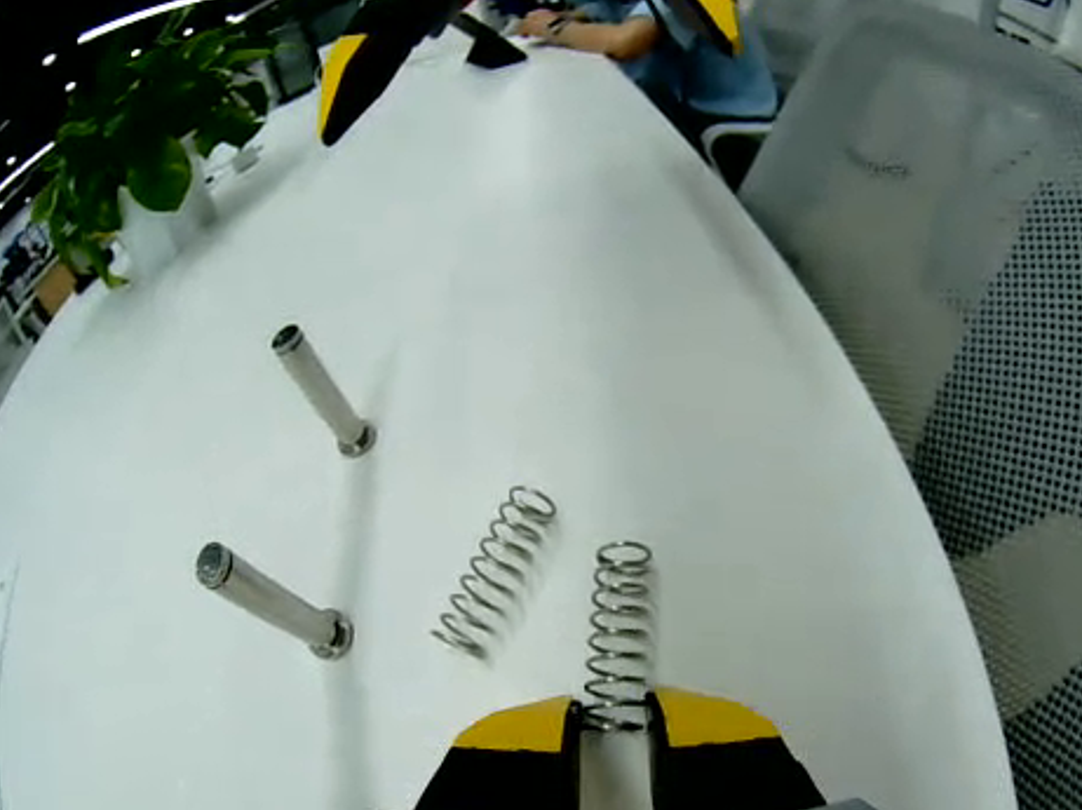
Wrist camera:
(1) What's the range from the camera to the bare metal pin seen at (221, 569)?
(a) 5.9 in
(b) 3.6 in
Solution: b
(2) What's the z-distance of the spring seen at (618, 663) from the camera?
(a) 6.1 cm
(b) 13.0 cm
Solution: b
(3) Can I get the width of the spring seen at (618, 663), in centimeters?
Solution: 1.6 cm.
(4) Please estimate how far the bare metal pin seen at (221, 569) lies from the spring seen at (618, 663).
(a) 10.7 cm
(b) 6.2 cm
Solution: a
